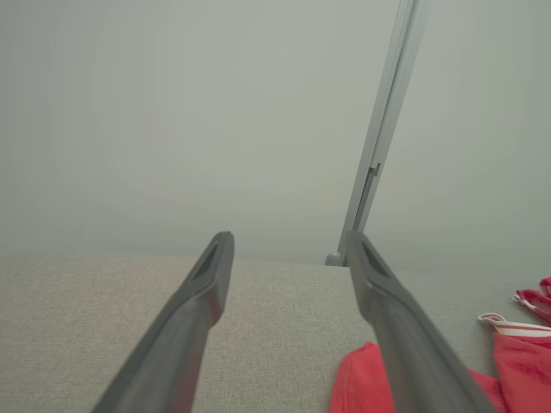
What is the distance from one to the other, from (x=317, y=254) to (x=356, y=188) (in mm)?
215

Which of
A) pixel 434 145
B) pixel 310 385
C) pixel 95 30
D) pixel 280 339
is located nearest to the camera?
pixel 310 385

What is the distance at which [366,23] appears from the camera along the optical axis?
57.6cm

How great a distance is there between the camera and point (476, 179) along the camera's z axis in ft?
2.434

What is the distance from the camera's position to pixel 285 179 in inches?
27.59

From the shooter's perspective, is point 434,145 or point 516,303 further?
point 434,145

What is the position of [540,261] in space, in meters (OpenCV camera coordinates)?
(0.875, 0.185, 0.868)

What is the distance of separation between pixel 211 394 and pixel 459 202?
79.2 centimetres

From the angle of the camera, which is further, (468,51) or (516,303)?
(468,51)

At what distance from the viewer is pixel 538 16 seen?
58.4 centimetres

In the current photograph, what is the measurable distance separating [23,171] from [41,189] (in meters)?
0.051

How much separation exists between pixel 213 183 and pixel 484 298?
0.589 metres

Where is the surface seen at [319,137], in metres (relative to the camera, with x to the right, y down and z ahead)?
(0.104, -0.163, 0.668)

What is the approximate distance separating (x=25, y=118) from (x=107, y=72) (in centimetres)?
20.1

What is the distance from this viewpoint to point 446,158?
0.715m

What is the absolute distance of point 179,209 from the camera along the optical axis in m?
0.707

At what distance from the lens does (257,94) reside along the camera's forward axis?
24.30 inches

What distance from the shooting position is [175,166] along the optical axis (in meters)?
0.665

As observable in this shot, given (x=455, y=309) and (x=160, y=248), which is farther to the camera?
(x=160, y=248)

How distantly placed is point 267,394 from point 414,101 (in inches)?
26.49

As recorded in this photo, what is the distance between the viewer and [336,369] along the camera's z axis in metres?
0.286

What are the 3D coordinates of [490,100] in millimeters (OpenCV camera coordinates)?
(534, -266, 659)

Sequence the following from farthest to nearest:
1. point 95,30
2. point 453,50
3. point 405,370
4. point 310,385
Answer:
point 453,50
point 95,30
point 310,385
point 405,370
